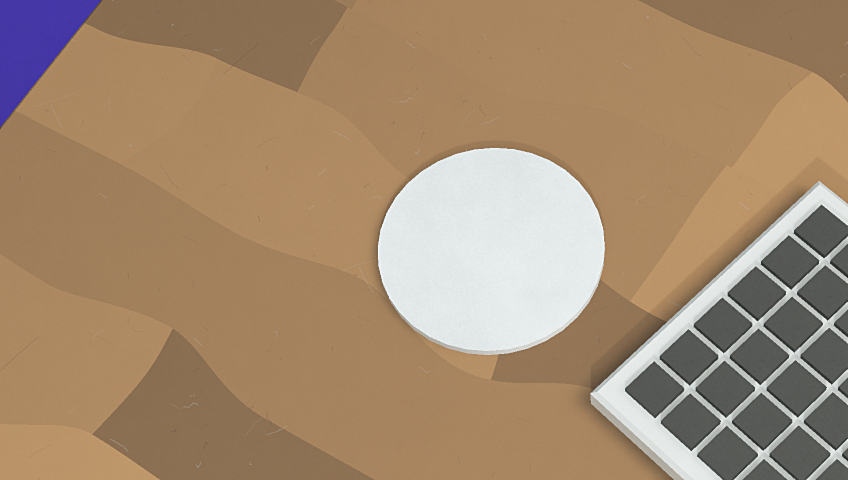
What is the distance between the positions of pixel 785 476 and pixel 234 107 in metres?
0.286

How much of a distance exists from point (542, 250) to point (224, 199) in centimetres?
13.7

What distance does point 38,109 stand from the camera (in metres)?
0.884

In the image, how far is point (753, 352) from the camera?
779mm

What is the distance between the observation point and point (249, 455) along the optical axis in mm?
800

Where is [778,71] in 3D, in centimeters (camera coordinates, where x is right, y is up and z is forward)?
(14.9, 7.1, 85.5)

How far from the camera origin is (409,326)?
0.818 metres

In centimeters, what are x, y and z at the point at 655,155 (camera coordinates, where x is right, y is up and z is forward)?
(9.6, 3.5, 84.2)

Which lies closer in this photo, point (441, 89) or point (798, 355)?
point (798, 355)

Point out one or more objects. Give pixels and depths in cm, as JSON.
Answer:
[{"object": "coaster", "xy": [491, 251], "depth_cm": 82.5}]

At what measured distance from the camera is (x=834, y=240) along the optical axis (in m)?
0.797

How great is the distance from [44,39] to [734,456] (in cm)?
123.5

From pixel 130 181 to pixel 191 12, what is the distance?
0.087 metres

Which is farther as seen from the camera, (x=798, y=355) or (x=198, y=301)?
(x=198, y=301)

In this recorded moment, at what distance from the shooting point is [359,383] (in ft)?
2.654

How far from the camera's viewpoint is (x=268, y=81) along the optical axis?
879 mm

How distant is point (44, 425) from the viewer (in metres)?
0.815
